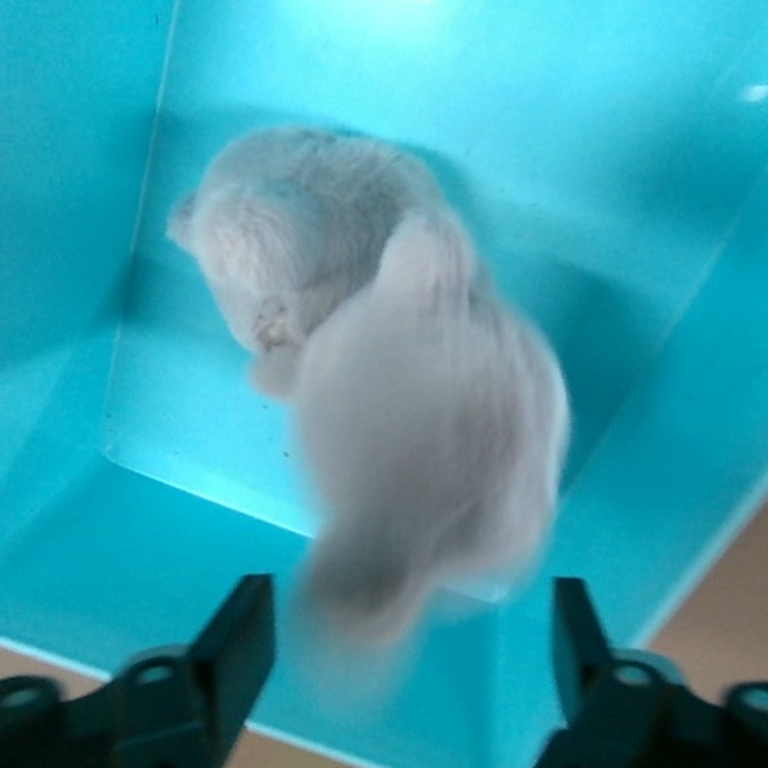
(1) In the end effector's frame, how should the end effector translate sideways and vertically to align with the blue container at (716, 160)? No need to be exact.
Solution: right by 11 centimeters, then up by 13 centimeters
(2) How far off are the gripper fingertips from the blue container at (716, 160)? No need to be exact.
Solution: roughly 20 centimeters
